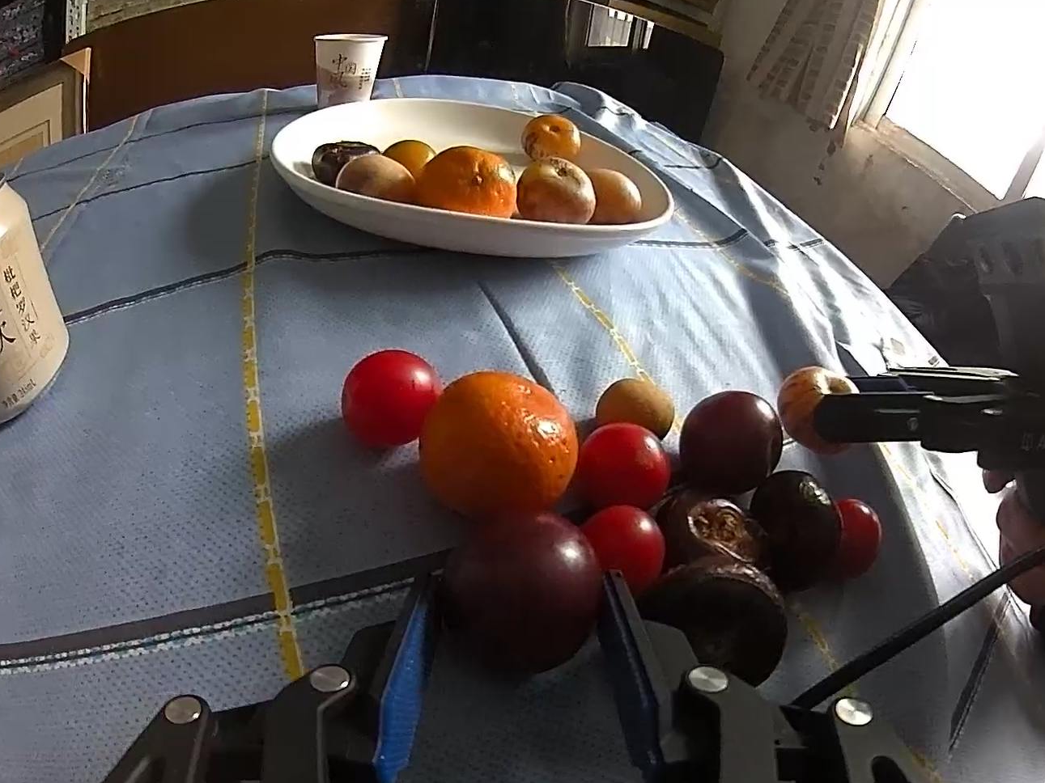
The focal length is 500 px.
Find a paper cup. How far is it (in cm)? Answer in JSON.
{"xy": [350, 69], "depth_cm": 34.0}
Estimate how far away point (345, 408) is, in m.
0.145
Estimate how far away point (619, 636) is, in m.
0.094
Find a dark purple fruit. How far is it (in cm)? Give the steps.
Position in the image: (524, 603)
Edges: (443, 603), (601, 587)
Size in pixels = √((601 - 443)² + (603 - 587)²) = 159 px
True size ≈ 3.6 cm
Depth = focal length × true size / size in pixels = 500 × 3.6 / 159 = 11.3 cm
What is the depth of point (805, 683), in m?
0.131
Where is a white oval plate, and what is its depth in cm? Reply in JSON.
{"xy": [476, 243], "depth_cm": 20.7}
